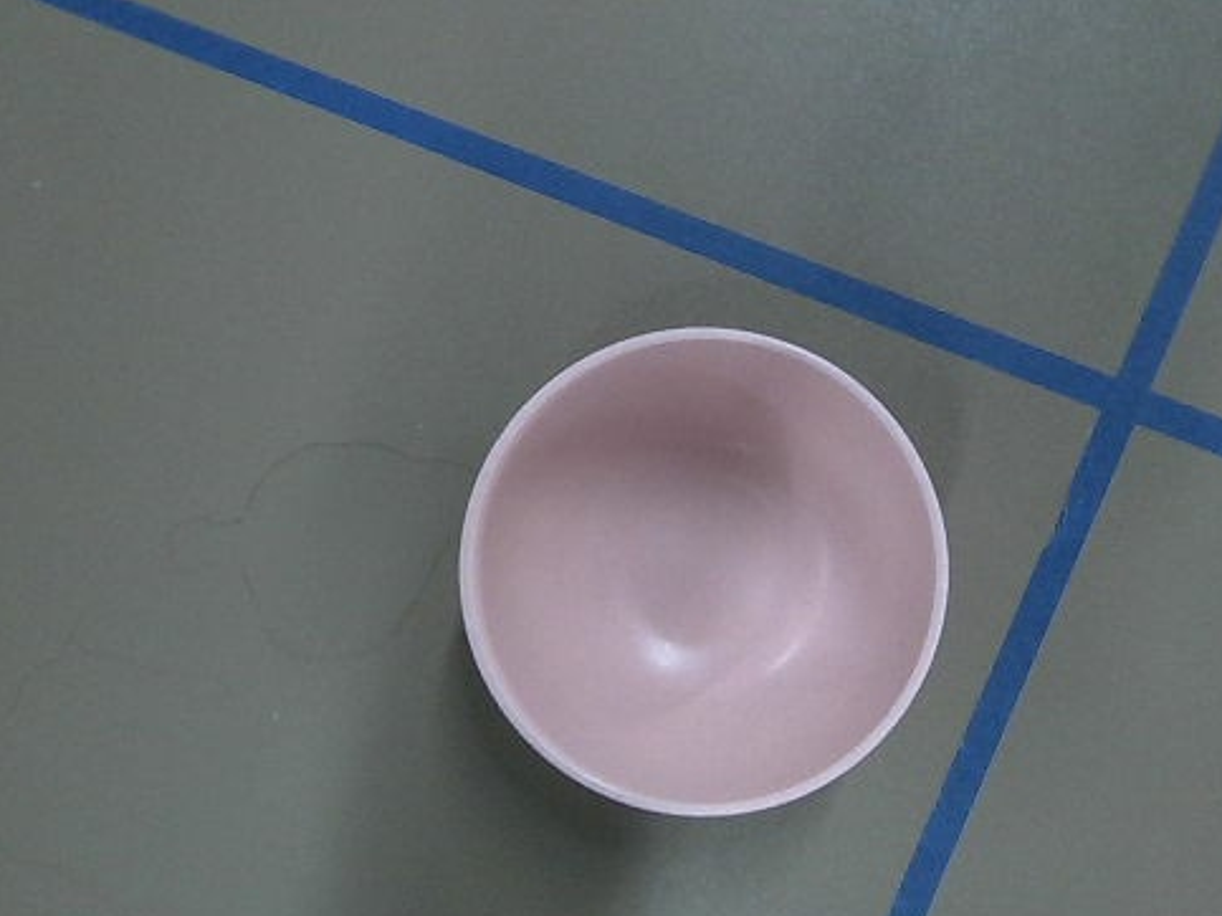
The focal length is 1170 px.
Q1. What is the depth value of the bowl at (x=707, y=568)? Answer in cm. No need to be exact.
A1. Roughly 34 cm

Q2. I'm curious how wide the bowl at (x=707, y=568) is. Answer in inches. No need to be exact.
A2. Roughly 5 in

